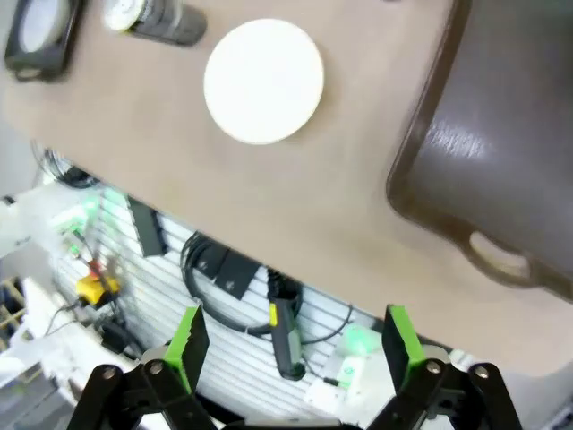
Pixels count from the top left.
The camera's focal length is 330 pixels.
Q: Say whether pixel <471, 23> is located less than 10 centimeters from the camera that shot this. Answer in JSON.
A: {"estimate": false}
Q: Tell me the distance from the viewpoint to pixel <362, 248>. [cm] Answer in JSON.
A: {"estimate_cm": 34.1}
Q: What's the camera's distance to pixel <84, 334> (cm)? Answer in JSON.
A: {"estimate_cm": 75.0}
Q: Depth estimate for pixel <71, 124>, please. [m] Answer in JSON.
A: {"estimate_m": 0.430}
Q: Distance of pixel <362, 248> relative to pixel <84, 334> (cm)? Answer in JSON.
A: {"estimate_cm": 82.5}
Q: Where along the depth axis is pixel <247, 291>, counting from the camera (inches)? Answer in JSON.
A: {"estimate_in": 23.2}
